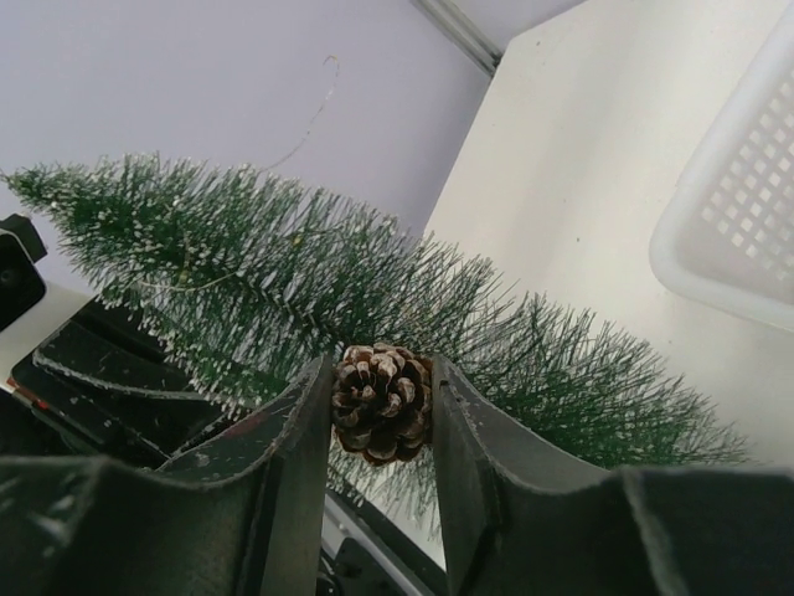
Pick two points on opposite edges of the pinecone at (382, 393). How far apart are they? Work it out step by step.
True size ≈ 3.5 cm
Edges: (382, 343), (382, 465)
Size in pixels = 465 − 343 = 122 px
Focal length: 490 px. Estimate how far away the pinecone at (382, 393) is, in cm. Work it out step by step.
Depth = focal length × true size / size in pixels = 490 × 3.5 / 122 = 14.1 cm
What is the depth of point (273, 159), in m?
0.671
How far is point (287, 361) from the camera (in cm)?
17.7
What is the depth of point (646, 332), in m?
0.376
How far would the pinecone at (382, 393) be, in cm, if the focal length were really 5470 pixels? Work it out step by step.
Depth = focal length × true size / size in pixels = 5470 × 3.5 / 122 = 156.9 cm
